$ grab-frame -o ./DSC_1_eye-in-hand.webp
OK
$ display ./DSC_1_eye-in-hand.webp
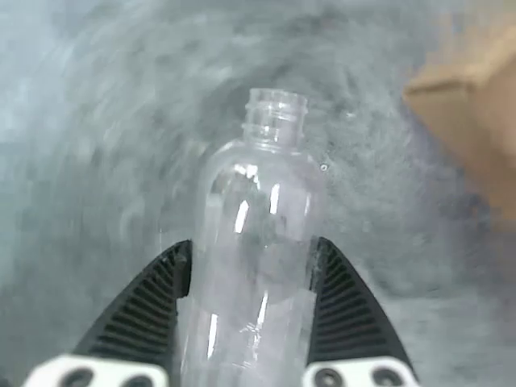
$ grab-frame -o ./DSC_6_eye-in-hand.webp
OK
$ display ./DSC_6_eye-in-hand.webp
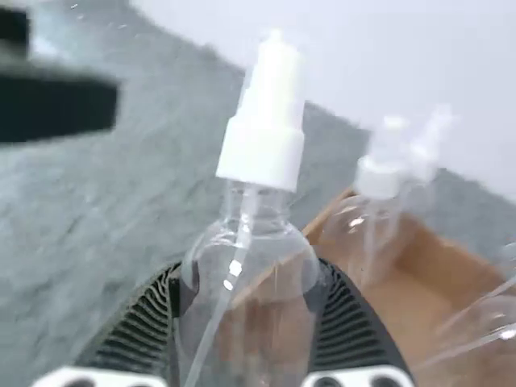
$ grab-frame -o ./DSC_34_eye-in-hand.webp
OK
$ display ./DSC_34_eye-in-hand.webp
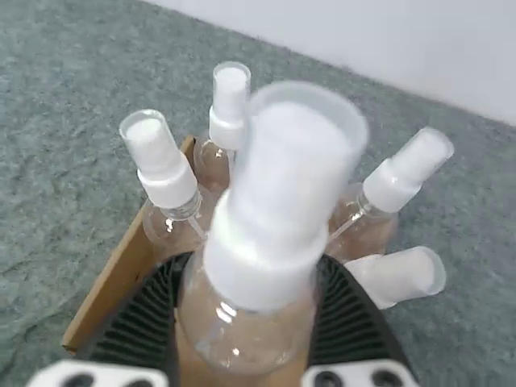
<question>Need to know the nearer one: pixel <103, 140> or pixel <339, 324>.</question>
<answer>Pixel <339, 324> sits closer.</answer>
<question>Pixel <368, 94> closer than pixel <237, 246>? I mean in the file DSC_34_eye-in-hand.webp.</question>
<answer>no</answer>
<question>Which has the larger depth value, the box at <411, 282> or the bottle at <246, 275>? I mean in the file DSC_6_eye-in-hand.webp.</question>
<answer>That would be the box.</answer>
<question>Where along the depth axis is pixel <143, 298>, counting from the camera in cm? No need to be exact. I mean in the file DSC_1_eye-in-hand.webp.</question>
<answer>Somewhere near 10 centimetres.</answer>
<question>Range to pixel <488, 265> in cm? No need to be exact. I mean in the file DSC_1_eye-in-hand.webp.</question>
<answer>Looks like 17 centimetres.</answer>
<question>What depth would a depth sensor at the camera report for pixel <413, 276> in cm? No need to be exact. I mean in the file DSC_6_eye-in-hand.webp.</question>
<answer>Depth: 31 centimetres.</answer>
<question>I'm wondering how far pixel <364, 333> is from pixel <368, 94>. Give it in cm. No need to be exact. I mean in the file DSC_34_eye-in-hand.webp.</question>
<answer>Roughly 34 centimetres in a straight line.</answer>
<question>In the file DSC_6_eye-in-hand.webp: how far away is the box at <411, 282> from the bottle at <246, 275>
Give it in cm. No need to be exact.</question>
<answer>About 25 centimetres apart.</answer>
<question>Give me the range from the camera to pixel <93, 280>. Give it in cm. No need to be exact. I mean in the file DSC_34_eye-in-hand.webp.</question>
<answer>It's roughly 26 centimetres from the lens.</answer>
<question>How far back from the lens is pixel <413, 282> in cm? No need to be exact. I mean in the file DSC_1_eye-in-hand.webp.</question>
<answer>About 17 centimetres from the camera.</answer>
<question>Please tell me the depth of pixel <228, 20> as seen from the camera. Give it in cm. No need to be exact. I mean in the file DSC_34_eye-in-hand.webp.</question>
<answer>40 centimetres.</answer>
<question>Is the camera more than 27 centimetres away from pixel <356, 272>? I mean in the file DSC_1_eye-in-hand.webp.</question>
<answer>no</answer>
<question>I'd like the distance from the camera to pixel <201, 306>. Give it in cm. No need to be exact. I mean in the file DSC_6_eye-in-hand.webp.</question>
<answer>About 11 centimetres.</answer>
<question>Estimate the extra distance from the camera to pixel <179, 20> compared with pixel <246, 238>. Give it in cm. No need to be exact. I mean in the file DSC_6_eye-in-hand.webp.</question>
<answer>It's 48 centimetres farther away.</answer>
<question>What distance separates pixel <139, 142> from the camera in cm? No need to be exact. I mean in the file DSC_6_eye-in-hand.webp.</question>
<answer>The depth is 37 centimetres.</answer>
